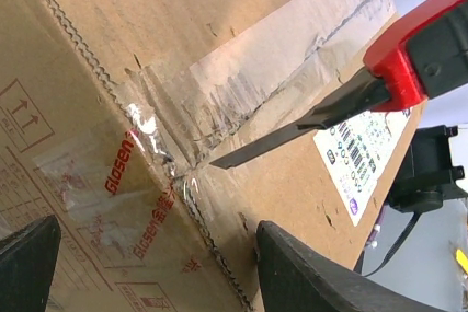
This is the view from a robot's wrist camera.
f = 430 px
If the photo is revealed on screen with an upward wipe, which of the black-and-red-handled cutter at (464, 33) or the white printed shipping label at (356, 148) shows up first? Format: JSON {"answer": "the white printed shipping label"}
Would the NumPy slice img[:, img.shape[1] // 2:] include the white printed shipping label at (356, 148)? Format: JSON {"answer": "yes"}
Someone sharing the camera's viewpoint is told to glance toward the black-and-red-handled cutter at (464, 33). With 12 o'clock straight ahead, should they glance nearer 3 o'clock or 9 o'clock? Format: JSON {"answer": "3 o'clock"}
